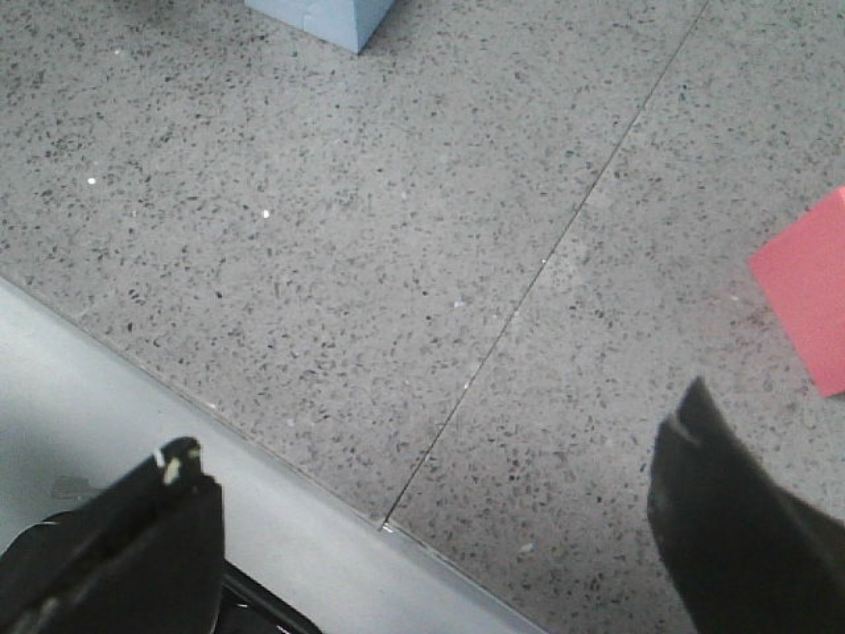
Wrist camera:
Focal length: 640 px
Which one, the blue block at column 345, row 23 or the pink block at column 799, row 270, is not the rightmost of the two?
the blue block

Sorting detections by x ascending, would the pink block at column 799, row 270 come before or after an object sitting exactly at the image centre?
after

